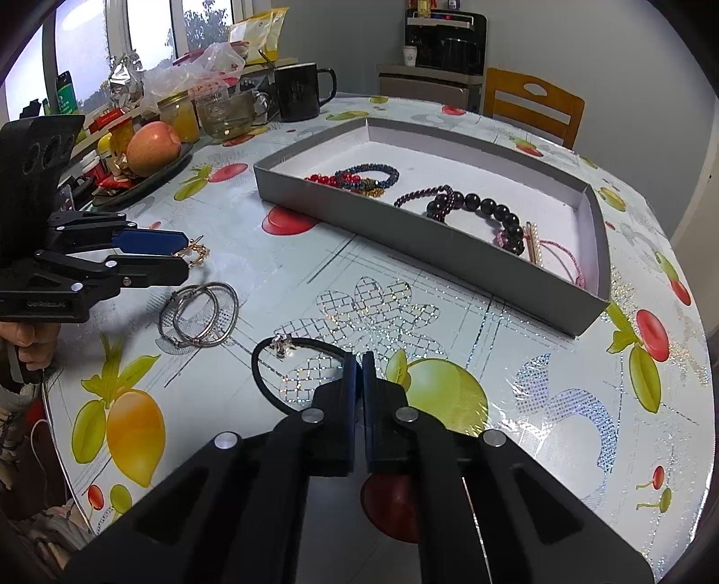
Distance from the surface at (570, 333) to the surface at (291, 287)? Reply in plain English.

I'd say 18.1 centimetres.

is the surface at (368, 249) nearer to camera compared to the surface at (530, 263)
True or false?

False.

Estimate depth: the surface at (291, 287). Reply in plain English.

Maybe 17.0 centimetres.

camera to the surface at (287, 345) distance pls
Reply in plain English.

Somewhere near 14.4 centimetres.

